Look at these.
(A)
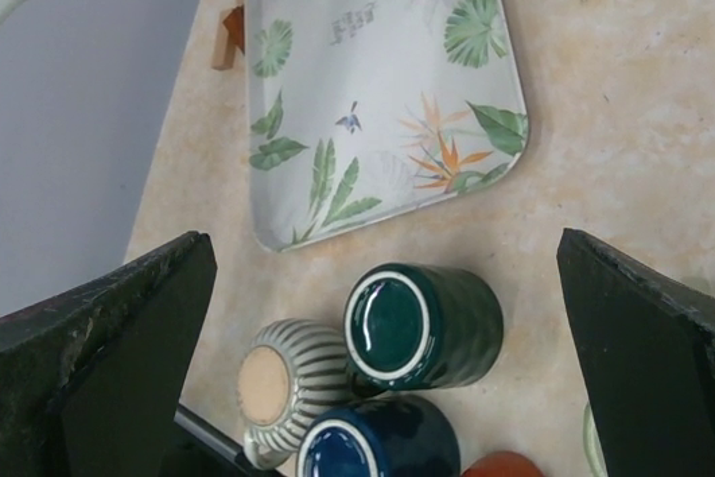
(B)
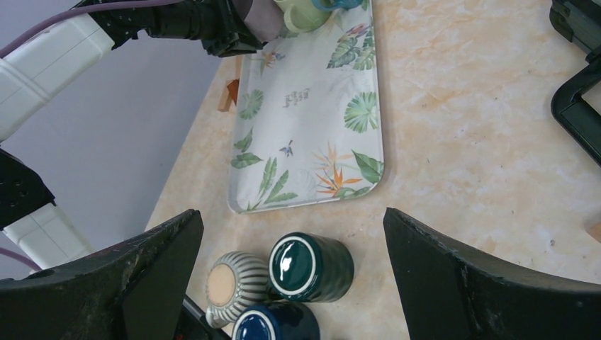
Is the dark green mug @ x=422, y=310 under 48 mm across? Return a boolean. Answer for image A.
false
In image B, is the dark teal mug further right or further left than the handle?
right
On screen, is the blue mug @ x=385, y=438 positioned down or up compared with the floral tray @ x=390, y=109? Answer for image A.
down
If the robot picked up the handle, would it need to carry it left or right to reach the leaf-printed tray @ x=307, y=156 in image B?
right
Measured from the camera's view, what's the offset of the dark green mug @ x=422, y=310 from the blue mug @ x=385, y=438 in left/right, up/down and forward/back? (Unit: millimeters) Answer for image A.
23 to the right / 85 up / 6 back
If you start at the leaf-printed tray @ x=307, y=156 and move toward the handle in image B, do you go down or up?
down
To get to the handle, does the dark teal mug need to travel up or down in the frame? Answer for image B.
down
